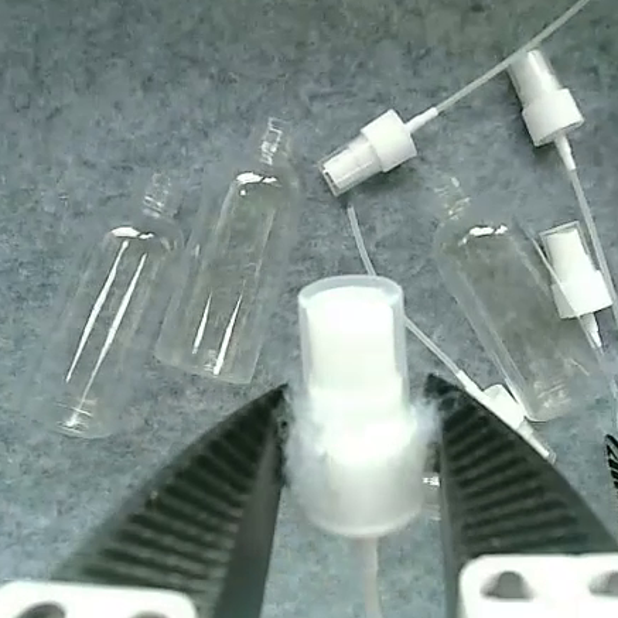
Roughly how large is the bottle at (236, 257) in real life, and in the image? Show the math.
Physical size ~ 12.2 cm
Edges: (200, 374), (280, 121)
Apparent size = sqrt((280 - 200)**2 + (374 - 121)**2) = 265 px
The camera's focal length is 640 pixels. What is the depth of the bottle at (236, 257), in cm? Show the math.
Depth = focal length * physical size / apparent size = 640 * 12.2 / 265 = 29.5 cm
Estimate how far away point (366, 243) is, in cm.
29.6
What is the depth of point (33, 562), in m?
0.290
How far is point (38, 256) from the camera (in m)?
0.291
